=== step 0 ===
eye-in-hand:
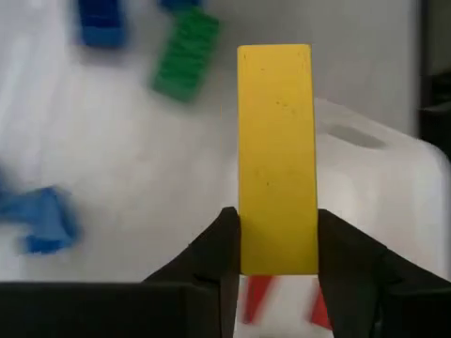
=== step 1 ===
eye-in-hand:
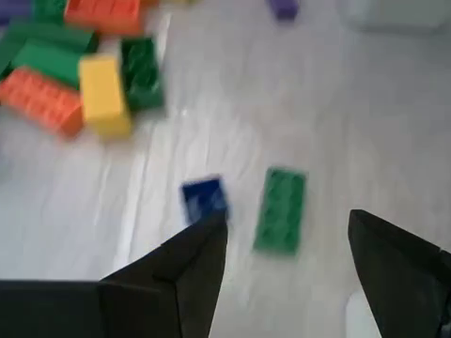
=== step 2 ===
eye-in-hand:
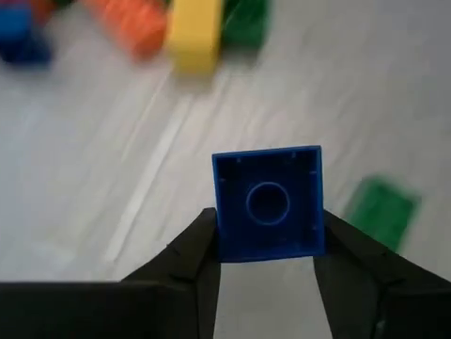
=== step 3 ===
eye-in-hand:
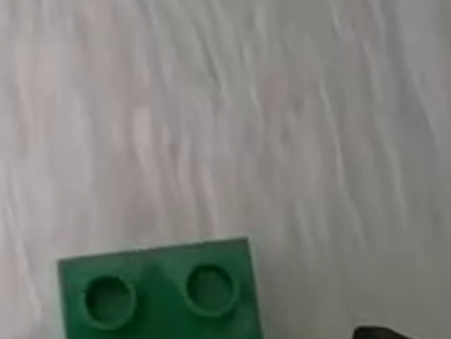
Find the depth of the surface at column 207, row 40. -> about 0.153 m
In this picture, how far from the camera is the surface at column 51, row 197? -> about 0.140 m
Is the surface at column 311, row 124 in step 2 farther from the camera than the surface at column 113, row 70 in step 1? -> no
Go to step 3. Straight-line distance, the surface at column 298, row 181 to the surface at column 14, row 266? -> about 0.056 m
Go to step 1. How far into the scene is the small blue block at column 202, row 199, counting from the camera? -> about 0.230 m
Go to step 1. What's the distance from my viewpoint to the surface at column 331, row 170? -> about 0.266 m
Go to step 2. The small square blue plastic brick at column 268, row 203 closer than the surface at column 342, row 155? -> yes
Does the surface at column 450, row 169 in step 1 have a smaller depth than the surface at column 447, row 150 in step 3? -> no
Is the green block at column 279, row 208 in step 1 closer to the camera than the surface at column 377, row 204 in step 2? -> no
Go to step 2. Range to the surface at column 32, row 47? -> about 0.187 m
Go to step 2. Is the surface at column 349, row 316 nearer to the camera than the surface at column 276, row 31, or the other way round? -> the surface at column 349, row 316
